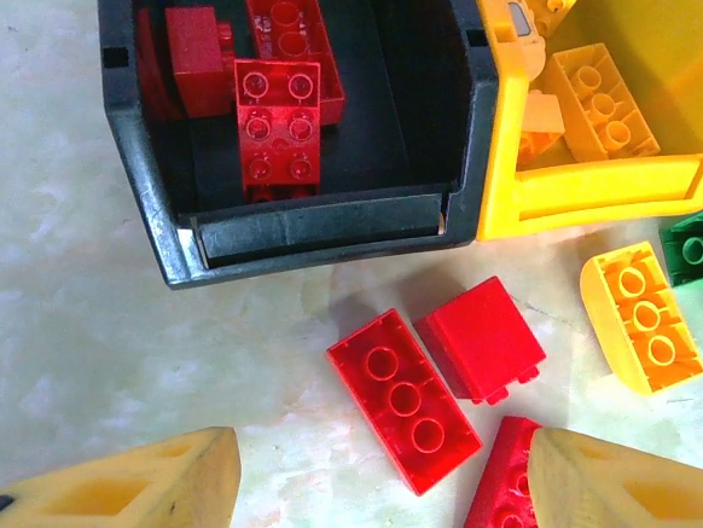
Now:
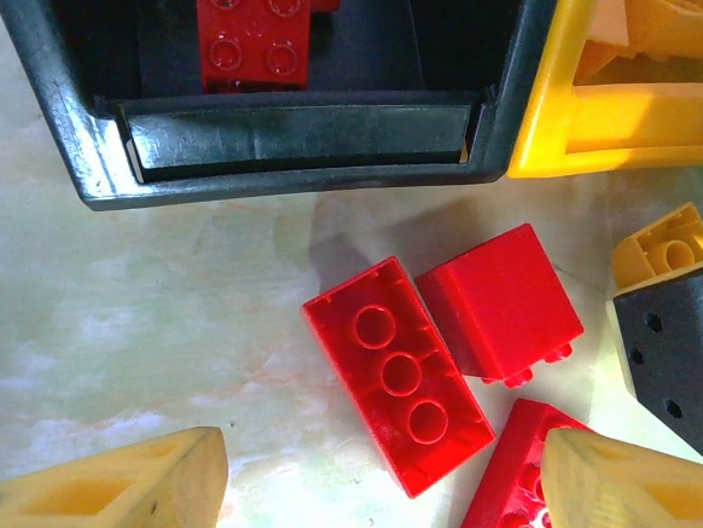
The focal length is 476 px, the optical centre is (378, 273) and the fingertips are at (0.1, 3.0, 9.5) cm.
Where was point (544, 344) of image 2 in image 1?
[515, 369]
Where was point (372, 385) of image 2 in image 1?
[383, 409]
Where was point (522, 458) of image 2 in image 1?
[508, 462]
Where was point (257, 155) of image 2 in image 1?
[288, 242]
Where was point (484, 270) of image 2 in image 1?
[464, 314]
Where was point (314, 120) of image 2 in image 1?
[327, 214]
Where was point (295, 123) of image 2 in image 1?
[314, 218]
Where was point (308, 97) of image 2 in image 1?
[322, 199]
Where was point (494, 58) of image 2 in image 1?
[455, 160]
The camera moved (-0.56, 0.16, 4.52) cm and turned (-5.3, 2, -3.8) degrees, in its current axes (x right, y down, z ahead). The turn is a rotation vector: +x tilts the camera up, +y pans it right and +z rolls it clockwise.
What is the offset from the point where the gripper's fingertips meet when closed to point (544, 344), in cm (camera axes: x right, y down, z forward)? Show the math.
In image 1: (515, 369)
Lens distortion: small
With the camera's turn undone = (515, 369) rotated by (5.3, -2, 3.8) degrees = (490, 331)
Parallax in x = 490 - 544 = -54 px
Pixels from centre = 490 - 378 = 112 px
Depth = (focal length · move right - pixels from centre · move ahead) / parallax = (476 · (-0.56) - 112 · 4.52) / (-54) = (-266.56 - 506.24) / (-54) = -772.8 / (-54) = 14.3 cm
Right of the camera = (x - centre x) · depth / focal length = (544 - 378) · 14.3 / 476 = 5.0 cm
Down from the camera = (y - centre y) · depth / focal length = (344 - 273) · 14.3 / 476 = 2.1 cm
Offset = (right, down, depth) - fingertips = (5.0, 2.1, 14.3) - (0.1, 3.0, 9.5) = (4.9, -0.9, 4.8) cm
Between the fingers? no
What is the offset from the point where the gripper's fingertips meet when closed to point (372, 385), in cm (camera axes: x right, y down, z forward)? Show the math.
In image 1: (383, 409)
Lens distortion: small
With the camera's turn undone = (383, 409) rotated by (5.3, -2, 3.8) degrees = (359, 362)
Parallax in y = 362 - 385 = -23 px
Pixels from centre = 362 - 273 = 89 px
Depth = (focal length · move down - pixels from centre · move ahead) / parallax = (476 · 0.16 - 89 · 4.52) / (-23) = (76.16 - 402.28) / (-23) = -326.12 / (-23) = 14.2 cm
Right of the camera = (x - centre x) · depth / focal length = (372 - 378) · 14.2 / 476 = -0.2 cm
Down from the camera = (y - centre y) · depth / focal length = (385 - 273) · 14.2 / 476 = 3.3 cm
Offset = (right, down, depth) - fingertips = (-0.2, 3.3, 14.2) - (0.1, 3.0, 9.5) = (-0.3, 0.3, 4.7) cm
Between the fingers? no
